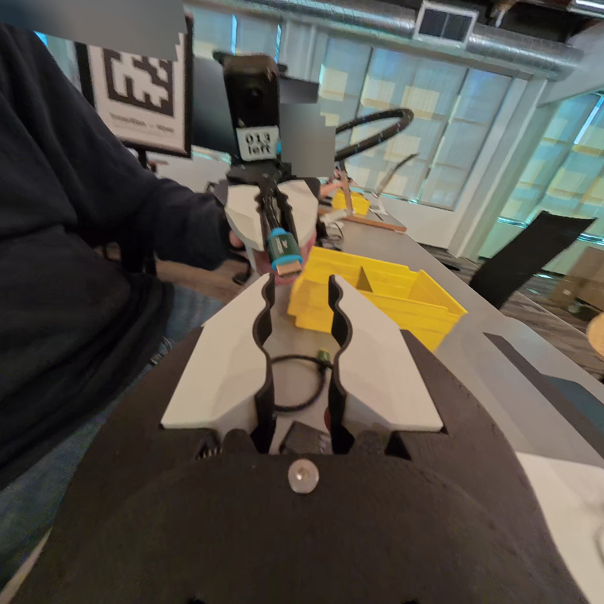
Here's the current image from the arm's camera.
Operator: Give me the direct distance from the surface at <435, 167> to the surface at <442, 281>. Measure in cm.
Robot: 470.5
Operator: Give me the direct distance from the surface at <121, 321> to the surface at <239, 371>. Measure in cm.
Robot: 32.0
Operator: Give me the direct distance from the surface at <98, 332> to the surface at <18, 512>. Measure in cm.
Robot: 15.8
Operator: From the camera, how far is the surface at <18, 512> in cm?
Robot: 21.1
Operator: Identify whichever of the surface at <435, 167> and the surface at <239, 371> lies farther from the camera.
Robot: surface at <435, 167>
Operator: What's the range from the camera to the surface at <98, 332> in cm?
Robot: 27.8
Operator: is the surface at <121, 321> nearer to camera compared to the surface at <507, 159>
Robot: Yes.
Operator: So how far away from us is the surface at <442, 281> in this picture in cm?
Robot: 93.3
